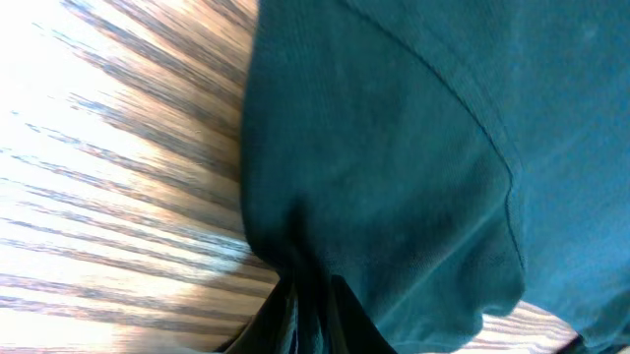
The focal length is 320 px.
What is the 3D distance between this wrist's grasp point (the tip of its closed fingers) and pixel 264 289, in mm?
27

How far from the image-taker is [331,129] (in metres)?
0.089

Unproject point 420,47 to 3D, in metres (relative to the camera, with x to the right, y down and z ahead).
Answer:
(0.029, -0.036, 0.087)

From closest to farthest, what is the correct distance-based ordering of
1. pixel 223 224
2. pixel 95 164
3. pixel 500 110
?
1. pixel 95 164
2. pixel 223 224
3. pixel 500 110

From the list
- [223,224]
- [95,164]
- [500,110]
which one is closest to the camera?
[95,164]

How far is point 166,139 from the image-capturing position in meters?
0.072

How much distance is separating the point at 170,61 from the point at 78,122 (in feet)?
0.072

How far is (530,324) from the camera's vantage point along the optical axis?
0.290 metres

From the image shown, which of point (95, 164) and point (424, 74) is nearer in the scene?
point (95, 164)

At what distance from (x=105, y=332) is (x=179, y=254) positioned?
0.036m

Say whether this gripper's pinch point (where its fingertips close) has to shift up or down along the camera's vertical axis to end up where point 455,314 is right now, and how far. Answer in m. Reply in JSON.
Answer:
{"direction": "down", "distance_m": 0.038}

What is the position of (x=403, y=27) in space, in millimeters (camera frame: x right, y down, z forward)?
(22, -39, 81)

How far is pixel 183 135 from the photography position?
73 millimetres

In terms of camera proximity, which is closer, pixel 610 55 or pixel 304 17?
pixel 304 17

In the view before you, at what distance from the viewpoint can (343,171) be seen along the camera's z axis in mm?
98

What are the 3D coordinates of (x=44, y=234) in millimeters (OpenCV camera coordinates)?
(-62, 13, 72)

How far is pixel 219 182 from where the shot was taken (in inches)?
3.28

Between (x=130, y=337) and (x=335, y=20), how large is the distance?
0.111 m

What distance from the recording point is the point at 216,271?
0.100m

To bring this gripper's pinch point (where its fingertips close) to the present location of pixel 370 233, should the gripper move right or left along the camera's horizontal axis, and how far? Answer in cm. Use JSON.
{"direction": "right", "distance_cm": 2.1}

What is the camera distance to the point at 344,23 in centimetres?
7.5

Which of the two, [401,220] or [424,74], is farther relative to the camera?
[401,220]

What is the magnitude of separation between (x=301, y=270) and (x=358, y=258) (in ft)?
0.087

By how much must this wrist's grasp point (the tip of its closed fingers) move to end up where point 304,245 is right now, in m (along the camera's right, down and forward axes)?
(-0.003, -0.012, 0.009)

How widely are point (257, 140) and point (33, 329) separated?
7.9 centimetres

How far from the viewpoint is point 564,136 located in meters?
0.136
